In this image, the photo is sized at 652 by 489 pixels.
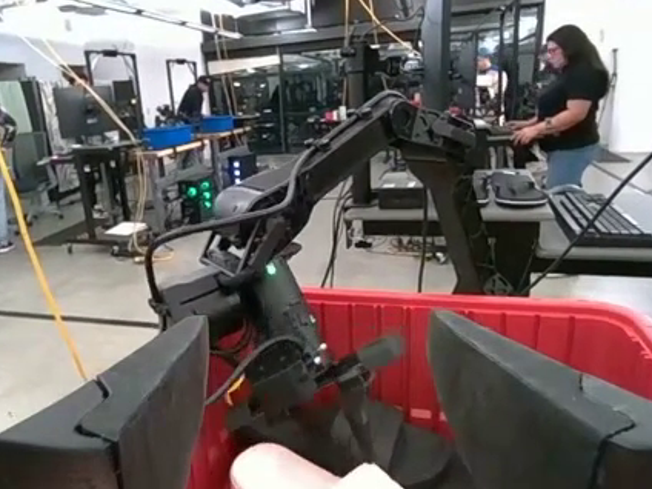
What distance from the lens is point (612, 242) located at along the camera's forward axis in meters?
1.110

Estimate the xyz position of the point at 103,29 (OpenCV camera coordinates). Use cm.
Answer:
(-243.4, -235.4, 517.5)

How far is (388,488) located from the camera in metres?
0.446

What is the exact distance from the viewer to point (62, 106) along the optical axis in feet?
12.596

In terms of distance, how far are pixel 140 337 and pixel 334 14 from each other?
13.837 feet

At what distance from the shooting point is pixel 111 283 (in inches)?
136.90

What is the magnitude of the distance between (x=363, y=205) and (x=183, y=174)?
165.45 inches

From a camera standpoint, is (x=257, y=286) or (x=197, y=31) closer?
(x=257, y=286)

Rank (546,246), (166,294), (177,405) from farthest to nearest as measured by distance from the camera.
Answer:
(546,246) > (166,294) > (177,405)

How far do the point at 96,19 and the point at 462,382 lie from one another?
6.142 meters

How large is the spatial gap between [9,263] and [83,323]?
5.524 feet

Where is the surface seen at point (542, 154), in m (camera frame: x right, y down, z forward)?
(1.425, -0.601, 3.492)

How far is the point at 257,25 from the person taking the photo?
18.308ft

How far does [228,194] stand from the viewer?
0.466 m

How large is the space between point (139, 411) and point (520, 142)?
3.613 metres

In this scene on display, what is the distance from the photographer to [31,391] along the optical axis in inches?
88.22

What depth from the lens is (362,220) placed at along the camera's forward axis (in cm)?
124.4

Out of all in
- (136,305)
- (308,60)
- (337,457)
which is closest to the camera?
(337,457)

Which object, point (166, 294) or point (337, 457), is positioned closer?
point (166, 294)

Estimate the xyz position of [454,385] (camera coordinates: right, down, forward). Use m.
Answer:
(0.023, 0.026, 0.095)

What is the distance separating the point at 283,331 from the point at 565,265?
87.7 cm

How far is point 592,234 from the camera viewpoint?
1.139 m

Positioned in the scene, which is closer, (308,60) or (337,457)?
(337,457)
